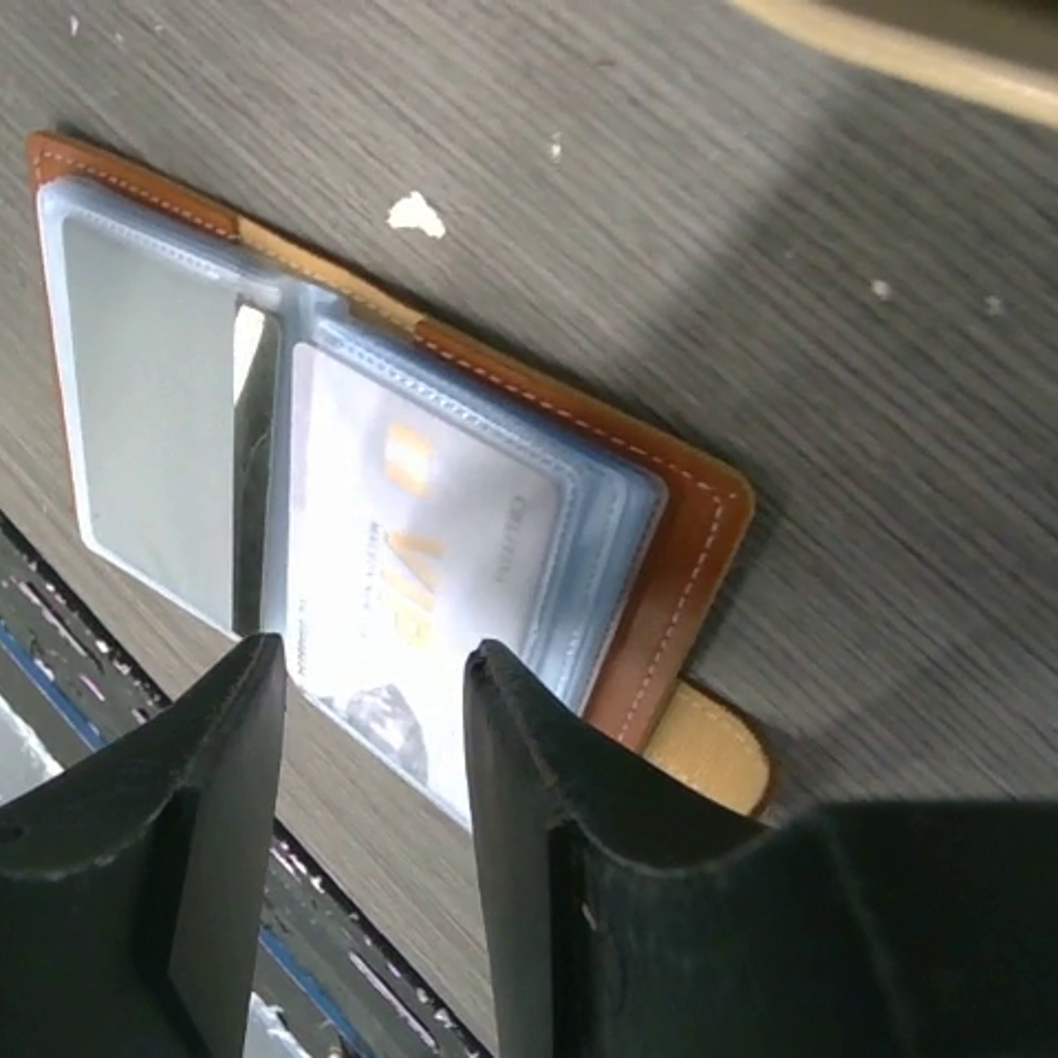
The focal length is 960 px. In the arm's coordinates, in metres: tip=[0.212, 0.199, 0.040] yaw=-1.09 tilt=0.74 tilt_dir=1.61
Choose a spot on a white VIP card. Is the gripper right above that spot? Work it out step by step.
White VIP card: at (422, 508)
Where the gripper would land: (444, 596)
Gap right in the picture ≈ -0.004 m
Gap up in the picture ≈ 0.016 m
Picture right, in the arm's axes = (cos(yaw), sin(yaw)) = (cos(-1.09), sin(-1.09)) = (0.462, -0.887)
Picture up, in the arm's axes = (-sin(yaw), cos(yaw)) = (0.887, 0.462)
Move = gap right * picture right + gap up * picture up = -0.004 * (0.462, -0.887) + 0.016 * (0.887, 0.462) = (0.012, 0.011) m
Goal = tip + move = (0.212, 0.199) + (0.012, 0.011) = (0.224, 0.210) m
Length of the move = sqrt(0.012^2 + 0.011^2) = 0.016 m
Lined up (within 0.02 m)? 0.016 < 0.02, so yes
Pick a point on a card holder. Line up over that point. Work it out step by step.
Card holder: at (662, 563)
Where the gripper would land: (444, 596)
Gap right in the picture ≈ 0.034 m
Gap up in the picture ≈ 0.018 m
Picture right, in the arm's axes = (cos(yaw), sin(yaw)) = (cos(-1.09), sin(-1.09)) = (0.462, -0.887)
Picture up, in the arm's axes = (-sin(yaw), cos(yaw)) = (0.887, 0.462)
Move = gap right * picture right + gap up * picture up = 0.034 * (0.462, -0.887) + 0.018 * (0.887, 0.462) = (0.032, -0.022) m
Goal = tip + move = (0.212, 0.199) + (0.032, -0.022) = (0.244, 0.177) m
Length of the move = sqrt(0.032^2 + (-0.022)^2) = 0.039 m
Lined up to begin with (within 0.02 m)? 0.039 >= 0.02, so no
